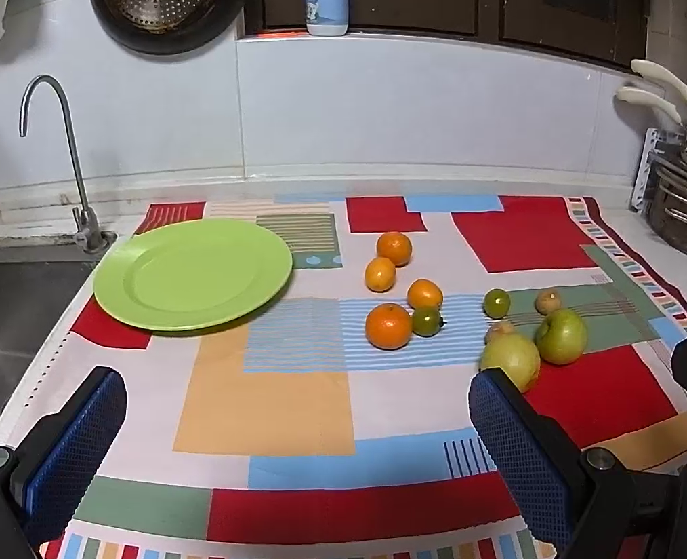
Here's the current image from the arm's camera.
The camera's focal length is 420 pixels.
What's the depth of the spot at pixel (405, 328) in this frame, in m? 0.346 metres
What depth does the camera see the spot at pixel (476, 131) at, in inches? 22.8 inches
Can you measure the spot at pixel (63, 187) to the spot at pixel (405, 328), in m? 0.567 metres
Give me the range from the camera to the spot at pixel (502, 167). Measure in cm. 61.6 centimetres
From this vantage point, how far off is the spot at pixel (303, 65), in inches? 19.8 inches
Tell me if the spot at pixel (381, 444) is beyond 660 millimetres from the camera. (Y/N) N
